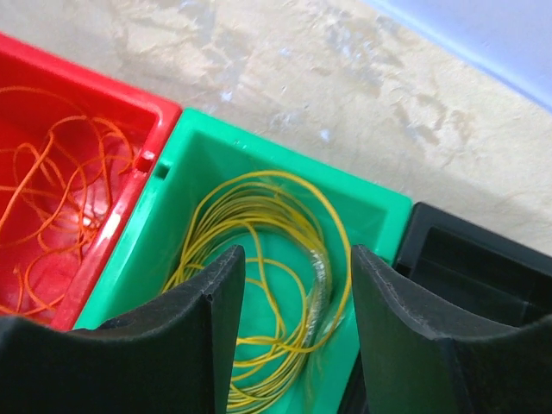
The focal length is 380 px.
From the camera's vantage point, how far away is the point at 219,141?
184mm

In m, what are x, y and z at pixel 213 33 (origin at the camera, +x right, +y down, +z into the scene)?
(-0.046, -0.130, 0.284)

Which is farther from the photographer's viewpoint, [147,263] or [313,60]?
[313,60]

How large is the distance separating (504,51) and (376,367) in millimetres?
266

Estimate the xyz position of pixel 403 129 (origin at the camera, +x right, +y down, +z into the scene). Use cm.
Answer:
(9.2, -5.5, 26.4)

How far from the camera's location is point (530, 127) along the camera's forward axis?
261mm

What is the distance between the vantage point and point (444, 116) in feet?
0.870

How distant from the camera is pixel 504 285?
0.224 meters

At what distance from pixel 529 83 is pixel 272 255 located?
0.746ft

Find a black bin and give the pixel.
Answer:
[515, 276]

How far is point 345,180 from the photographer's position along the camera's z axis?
0.178 metres

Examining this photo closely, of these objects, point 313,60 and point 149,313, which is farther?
point 313,60

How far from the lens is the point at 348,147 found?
263 millimetres

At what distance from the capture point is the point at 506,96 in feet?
0.873

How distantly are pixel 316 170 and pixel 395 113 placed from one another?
121 millimetres

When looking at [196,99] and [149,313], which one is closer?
[149,313]

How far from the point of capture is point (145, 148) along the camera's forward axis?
0.185 meters

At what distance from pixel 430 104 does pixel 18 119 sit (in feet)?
0.883
